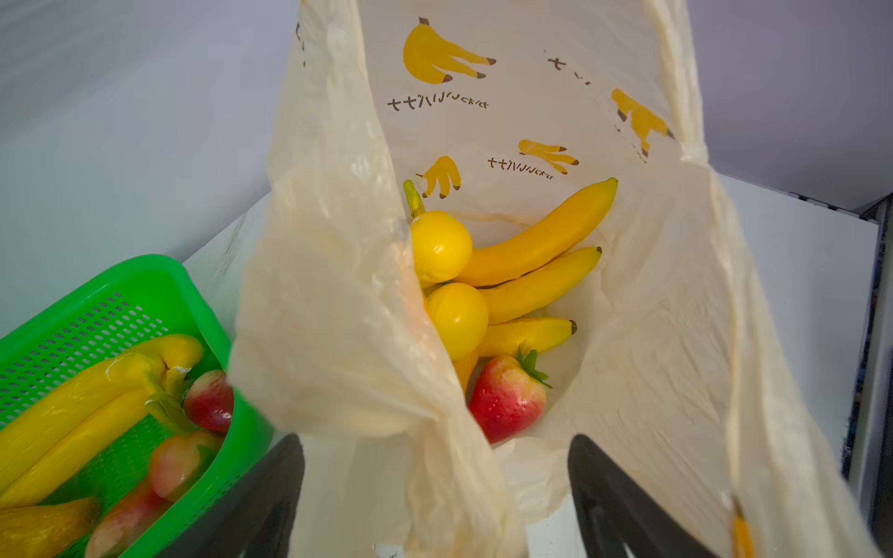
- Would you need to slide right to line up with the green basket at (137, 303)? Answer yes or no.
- no
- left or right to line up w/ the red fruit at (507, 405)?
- right
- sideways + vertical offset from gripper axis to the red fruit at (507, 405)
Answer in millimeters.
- 58 millimeters right and 115 millimeters down
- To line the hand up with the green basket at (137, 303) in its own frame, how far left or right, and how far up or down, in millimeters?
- 328 millimeters left and 93 millimeters down
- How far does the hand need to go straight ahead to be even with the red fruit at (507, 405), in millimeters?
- 121 millimeters
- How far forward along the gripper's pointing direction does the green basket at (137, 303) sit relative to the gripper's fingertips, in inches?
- 9.4 inches
